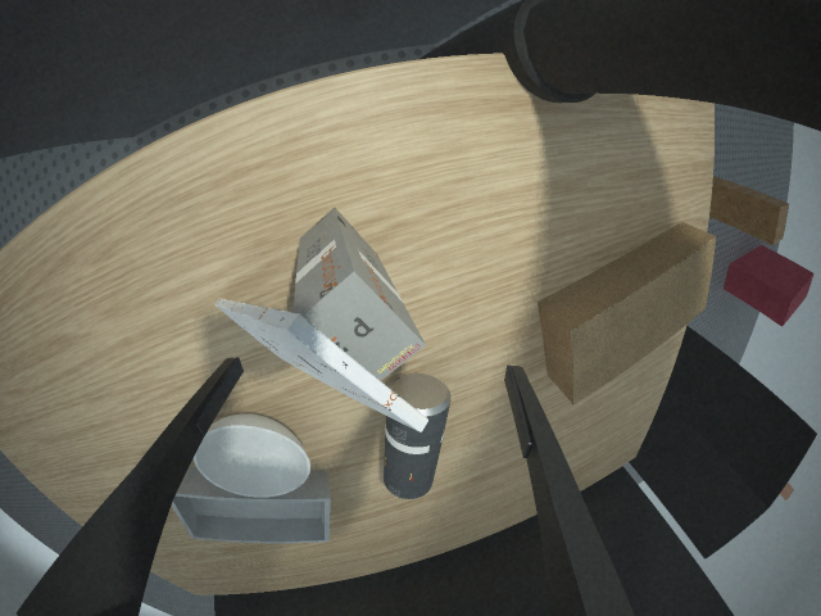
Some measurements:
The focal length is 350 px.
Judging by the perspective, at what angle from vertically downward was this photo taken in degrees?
32
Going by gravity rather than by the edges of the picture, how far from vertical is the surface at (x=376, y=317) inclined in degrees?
90
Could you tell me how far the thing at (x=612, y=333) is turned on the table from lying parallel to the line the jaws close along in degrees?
20
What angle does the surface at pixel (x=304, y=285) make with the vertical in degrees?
0
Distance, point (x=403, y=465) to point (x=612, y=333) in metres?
0.22
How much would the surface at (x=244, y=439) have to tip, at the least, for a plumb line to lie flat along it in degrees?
90
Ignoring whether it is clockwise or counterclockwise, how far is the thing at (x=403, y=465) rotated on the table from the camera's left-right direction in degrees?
85
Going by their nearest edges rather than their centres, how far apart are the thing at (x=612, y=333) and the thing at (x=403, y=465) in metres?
0.11
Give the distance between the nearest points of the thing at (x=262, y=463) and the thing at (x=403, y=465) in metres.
0.07
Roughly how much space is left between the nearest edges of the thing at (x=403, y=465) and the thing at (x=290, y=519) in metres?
0.06
